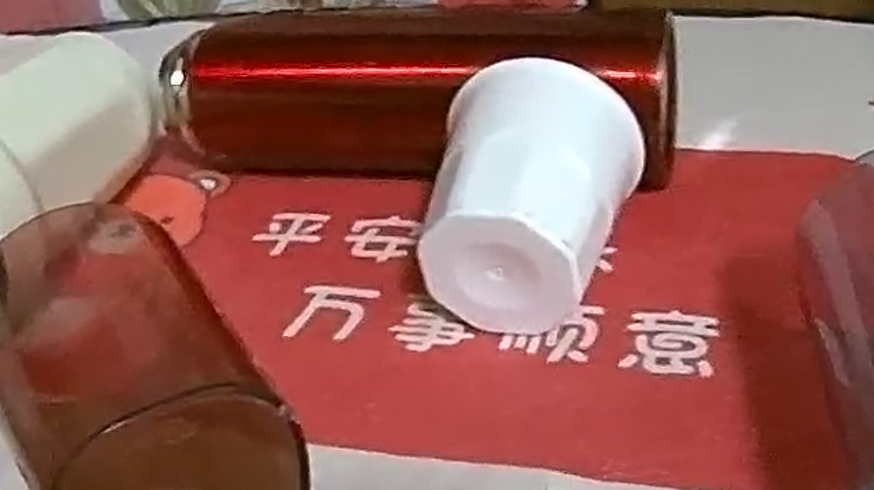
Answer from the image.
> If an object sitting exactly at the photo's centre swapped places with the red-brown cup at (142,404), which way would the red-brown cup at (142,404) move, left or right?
Right.
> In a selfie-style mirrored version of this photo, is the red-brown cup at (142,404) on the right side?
Yes.
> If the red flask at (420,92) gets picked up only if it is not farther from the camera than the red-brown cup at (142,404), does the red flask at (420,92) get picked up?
No.
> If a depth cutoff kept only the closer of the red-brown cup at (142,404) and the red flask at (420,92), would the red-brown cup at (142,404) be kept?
Yes.
